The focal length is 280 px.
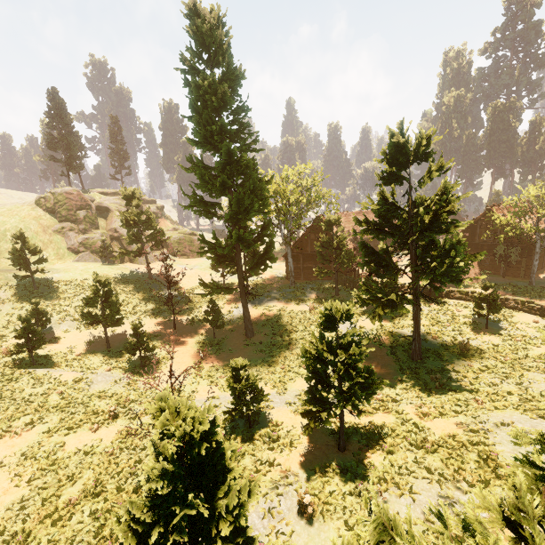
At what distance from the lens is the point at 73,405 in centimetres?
1535

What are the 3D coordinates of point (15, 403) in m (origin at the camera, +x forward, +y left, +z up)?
(14.90, 13.74, -7.00)

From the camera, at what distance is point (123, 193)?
109ft

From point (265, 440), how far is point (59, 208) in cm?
4484

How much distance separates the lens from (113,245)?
44.3 m

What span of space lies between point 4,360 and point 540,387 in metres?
32.0

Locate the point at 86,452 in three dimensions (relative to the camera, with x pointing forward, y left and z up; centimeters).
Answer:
(1235, 823, -796)

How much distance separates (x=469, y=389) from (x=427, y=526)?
15842 mm

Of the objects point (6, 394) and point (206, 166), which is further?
point (206, 166)

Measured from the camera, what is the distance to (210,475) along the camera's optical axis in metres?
6.07

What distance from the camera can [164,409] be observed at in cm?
548

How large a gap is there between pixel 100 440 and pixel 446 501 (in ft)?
46.3

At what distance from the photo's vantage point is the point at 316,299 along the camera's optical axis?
3070 centimetres

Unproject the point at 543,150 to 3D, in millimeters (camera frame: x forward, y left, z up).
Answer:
(73811, -68868, 30860)

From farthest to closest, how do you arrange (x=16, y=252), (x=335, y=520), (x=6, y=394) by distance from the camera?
(x=16, y=252) > (x=6, y=394) > (x=335, y=520)

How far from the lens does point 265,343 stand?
78.6 feet

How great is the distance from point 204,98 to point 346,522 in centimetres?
2299

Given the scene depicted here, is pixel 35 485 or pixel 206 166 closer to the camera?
pixel 35 485

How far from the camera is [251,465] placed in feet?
36.2

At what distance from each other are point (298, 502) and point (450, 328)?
18.9 metres

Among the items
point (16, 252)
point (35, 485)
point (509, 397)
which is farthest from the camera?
point (16, 252)

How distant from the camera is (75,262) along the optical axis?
39.1 meters

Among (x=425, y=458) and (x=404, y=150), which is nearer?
(x=425, y=458)
